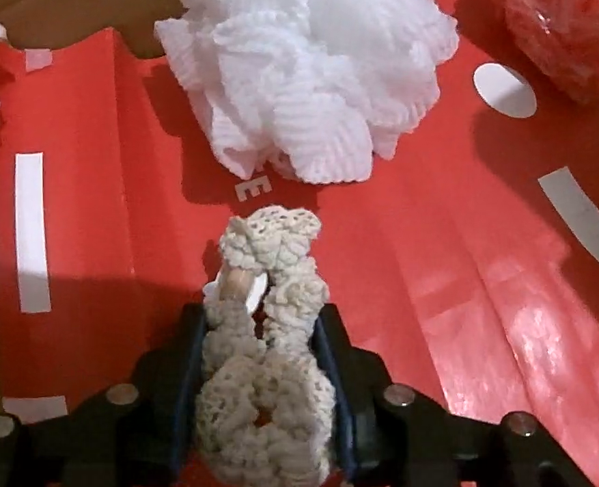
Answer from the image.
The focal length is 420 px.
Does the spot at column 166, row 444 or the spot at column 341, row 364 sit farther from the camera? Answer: The spot at column 341, row 364
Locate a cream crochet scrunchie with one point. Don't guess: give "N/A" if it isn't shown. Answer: column 271, row 386
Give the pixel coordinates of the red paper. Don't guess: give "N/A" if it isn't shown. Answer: column 462, row 284
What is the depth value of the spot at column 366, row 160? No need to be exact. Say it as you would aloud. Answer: One hundred sixteen millimetres
